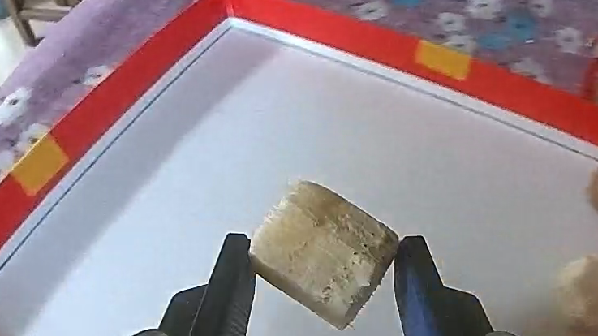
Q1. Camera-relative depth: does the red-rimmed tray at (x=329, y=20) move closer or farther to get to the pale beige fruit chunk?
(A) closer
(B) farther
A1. A

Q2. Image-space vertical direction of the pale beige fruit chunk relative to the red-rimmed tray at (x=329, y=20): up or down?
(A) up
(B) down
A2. B

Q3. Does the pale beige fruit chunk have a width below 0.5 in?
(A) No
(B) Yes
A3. A

